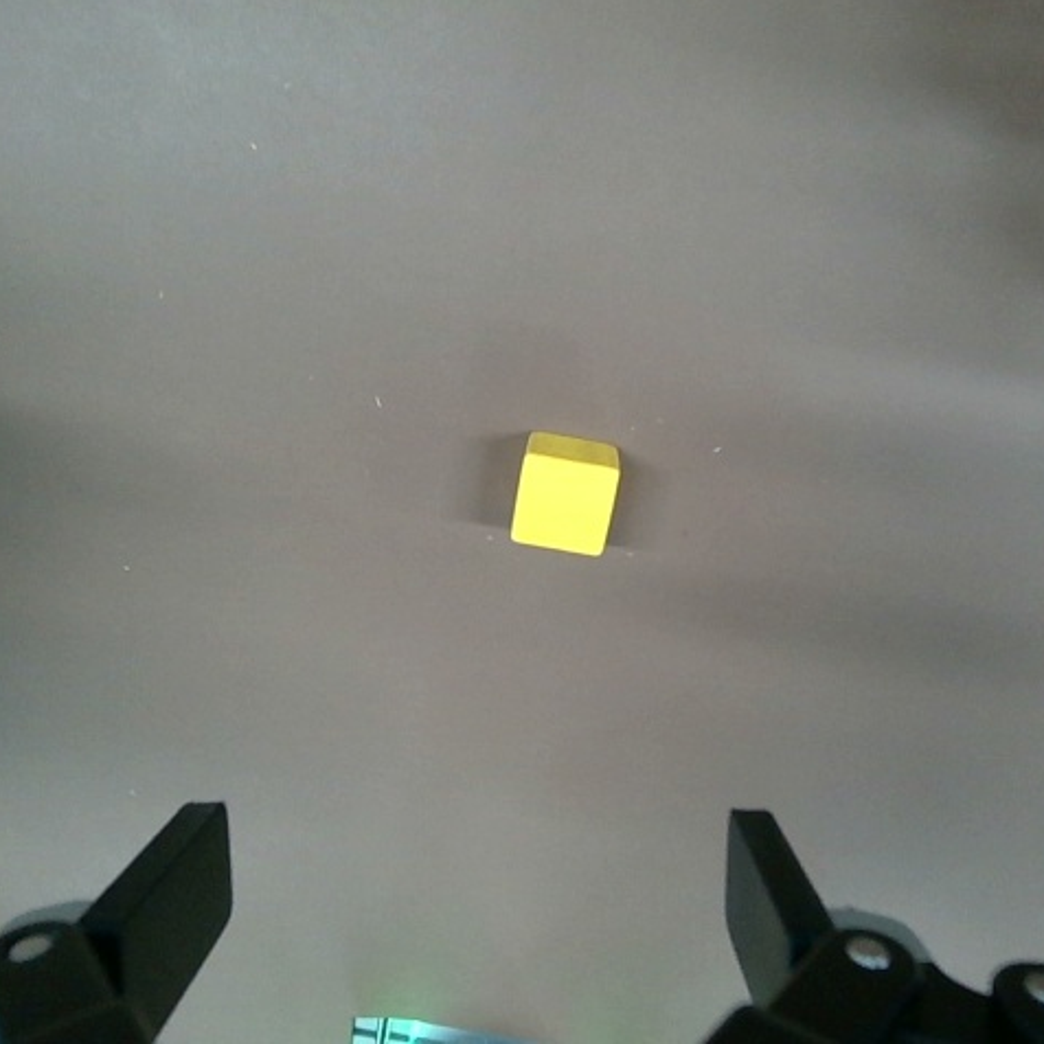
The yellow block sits 43.7 centimeters from the camera.
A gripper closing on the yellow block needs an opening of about 5.0 centimeters.
